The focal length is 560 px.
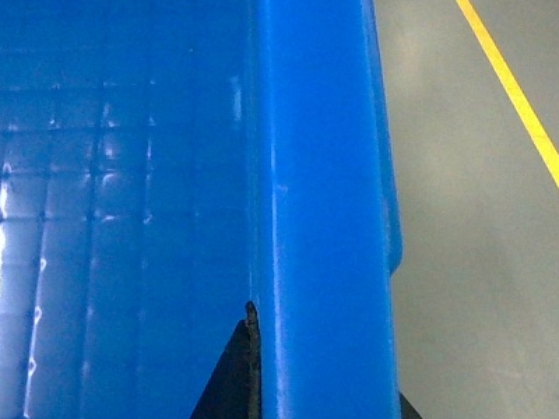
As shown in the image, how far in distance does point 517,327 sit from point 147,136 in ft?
3.61

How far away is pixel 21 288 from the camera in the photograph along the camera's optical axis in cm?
22.4

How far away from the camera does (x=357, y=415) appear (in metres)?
0.06

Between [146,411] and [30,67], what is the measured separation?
0.17 m

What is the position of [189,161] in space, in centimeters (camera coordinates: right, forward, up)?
(-4.0, 24.3, 2.1)

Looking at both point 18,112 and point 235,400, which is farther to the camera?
point 18,112

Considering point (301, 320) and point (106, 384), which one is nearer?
point (301, 320)

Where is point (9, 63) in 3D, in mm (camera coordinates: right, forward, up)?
(-130, 258, 71)

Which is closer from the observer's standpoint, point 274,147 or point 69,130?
point 274,147

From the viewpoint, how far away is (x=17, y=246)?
0.23m

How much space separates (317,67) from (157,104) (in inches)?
7.43

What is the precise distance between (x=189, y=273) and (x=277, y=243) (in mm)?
162

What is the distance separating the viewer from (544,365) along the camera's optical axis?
3.713 feet

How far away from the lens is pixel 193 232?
232 millimetres

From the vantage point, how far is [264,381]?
0.07 meters

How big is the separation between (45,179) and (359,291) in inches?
8.15

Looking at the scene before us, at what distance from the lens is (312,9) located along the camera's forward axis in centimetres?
8.0

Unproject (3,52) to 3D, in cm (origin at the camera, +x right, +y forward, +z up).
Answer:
(-13.4, 26.0, 7.7)

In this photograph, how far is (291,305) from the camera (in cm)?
6.8

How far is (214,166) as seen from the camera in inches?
9.53

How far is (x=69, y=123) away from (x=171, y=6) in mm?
77
